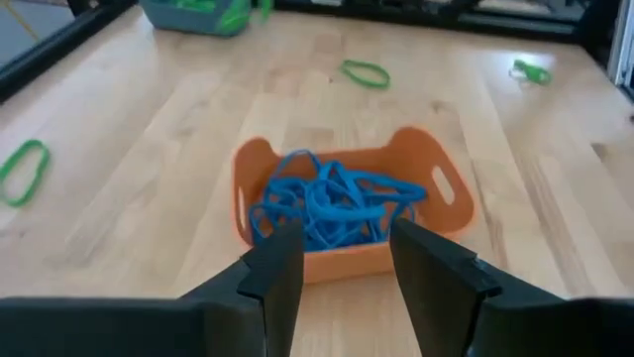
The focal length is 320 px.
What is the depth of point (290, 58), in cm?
43.0
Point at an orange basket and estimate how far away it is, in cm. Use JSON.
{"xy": [408, 159], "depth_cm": 26.5}
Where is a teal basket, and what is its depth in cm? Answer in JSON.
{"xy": [221, 20], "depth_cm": 43.0}
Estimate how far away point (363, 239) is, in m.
0.22
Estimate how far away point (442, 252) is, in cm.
7.8
